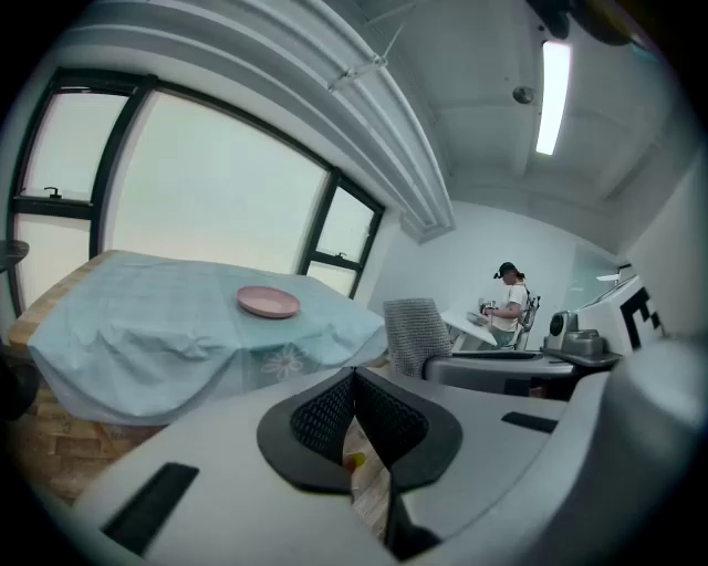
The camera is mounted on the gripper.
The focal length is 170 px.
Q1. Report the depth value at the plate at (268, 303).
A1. 0.61 m.

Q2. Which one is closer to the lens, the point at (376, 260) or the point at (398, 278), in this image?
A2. The point at (376, 260).

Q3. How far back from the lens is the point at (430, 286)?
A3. 2.41 m.

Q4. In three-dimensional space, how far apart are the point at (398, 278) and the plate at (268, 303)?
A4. 2.11 m.

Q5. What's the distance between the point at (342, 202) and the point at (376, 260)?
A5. 0.80 m.

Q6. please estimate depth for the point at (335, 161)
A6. 1.31 m.

